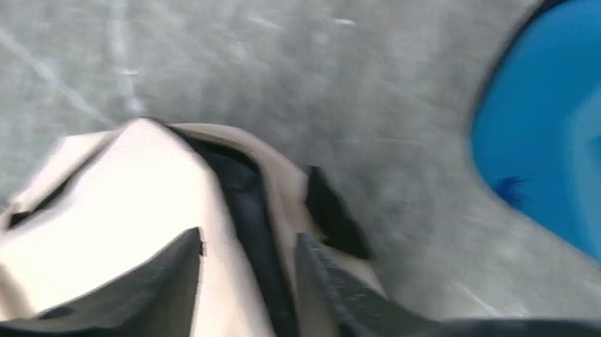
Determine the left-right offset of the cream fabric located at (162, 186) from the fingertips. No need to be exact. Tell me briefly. Probably 5 centimetres to the left.
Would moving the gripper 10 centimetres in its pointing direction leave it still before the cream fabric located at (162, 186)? No.
